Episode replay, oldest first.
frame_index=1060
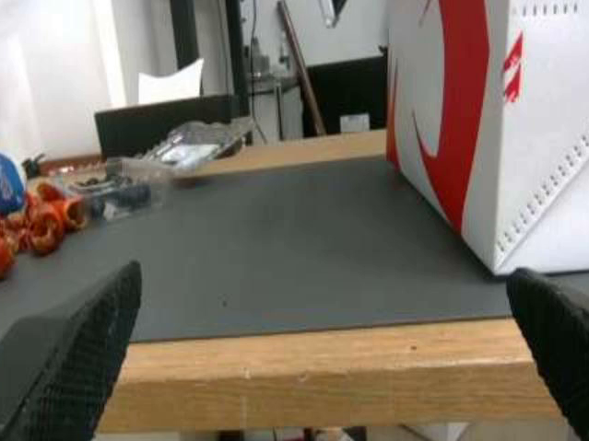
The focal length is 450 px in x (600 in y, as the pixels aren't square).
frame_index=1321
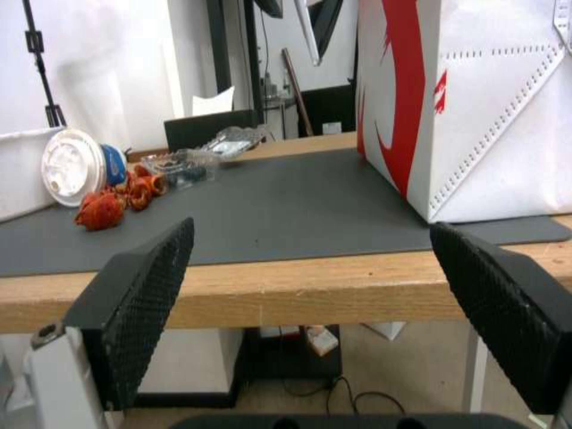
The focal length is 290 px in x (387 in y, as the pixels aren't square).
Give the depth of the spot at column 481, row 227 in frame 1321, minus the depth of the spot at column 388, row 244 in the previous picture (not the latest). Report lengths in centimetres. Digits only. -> -7.9
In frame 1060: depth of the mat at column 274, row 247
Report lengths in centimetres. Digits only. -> 32.8
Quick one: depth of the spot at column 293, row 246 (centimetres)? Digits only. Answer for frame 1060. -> 32.7
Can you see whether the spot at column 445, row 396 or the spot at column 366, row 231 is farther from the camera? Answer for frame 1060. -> spot at column 366, row 231
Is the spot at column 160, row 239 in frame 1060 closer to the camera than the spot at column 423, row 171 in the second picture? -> no
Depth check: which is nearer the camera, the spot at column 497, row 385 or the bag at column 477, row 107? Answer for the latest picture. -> bag at column 477, row 107
